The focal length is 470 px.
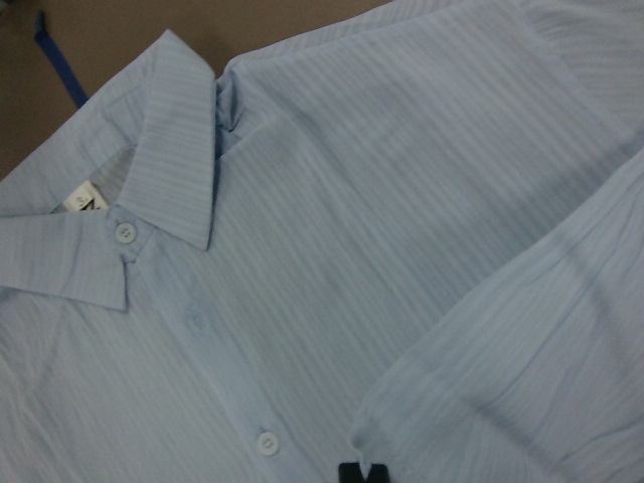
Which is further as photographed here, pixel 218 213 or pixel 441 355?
pixel 218 213

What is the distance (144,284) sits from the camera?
280 millimetres

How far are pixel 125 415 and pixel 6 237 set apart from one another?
0.139 metres

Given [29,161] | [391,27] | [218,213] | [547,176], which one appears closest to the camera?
[547,176]

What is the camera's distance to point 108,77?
28.8cm

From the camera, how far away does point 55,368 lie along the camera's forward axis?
29.5cm

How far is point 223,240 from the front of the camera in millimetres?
267

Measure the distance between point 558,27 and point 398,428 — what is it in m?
0.198

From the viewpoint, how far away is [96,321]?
0.289 m

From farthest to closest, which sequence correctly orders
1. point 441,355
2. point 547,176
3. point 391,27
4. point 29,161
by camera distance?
point 29,161, point 391,27, point 547,176, point 441,355

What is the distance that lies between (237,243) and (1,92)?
19.8 centimetres

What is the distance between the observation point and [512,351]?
0.204 metres

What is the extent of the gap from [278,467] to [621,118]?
0.806ft

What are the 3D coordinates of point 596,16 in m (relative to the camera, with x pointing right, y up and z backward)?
(0.126, 0.104, -0.214)

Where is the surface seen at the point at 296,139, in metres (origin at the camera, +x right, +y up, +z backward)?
(-0.015, 0.055, -0.256)

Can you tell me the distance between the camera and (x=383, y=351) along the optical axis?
0.243m

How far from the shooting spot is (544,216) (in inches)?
8.82

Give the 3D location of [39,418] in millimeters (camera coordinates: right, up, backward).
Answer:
(-182, -115, -298)

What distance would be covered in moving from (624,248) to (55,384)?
329 millimetres

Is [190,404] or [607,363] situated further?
[190,404]

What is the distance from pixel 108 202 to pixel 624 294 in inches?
11.16

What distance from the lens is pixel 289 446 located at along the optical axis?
0.253 meters

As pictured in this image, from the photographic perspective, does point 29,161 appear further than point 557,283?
Yes
